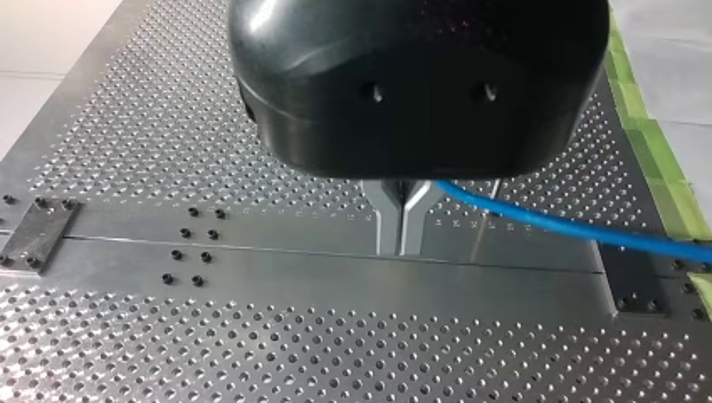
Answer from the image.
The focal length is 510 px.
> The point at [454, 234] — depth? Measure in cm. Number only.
56.4
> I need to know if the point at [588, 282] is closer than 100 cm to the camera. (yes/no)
yes
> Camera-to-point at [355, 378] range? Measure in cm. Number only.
45.4
